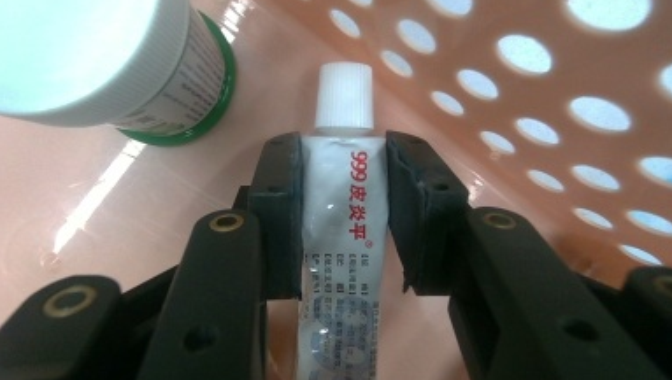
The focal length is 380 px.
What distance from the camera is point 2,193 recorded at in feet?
0.339

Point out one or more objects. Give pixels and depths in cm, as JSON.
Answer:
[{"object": "white tube", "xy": [343, 216], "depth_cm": 8.9}]

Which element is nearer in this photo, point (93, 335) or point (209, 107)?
point (93, 335)

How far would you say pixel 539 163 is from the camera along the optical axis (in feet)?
0.286

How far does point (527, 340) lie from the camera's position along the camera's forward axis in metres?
0.050

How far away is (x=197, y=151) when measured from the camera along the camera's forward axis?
0.106 m

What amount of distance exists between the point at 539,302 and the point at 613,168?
0.035 m

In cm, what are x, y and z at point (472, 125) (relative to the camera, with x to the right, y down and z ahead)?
(3.2, -1.5, 9.1)

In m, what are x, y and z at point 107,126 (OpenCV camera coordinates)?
(-0.065, -0.018, 0.104)

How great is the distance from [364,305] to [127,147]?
7.8cm

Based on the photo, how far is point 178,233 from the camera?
0.107 meters

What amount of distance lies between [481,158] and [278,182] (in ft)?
0.196

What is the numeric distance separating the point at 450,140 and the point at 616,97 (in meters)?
0.054

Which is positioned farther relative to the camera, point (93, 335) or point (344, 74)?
point (344, 74)

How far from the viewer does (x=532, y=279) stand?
0.057 m

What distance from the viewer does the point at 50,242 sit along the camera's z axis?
0.105 metres

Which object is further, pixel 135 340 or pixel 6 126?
pixel 6 126

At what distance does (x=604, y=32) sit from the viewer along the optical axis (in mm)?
47
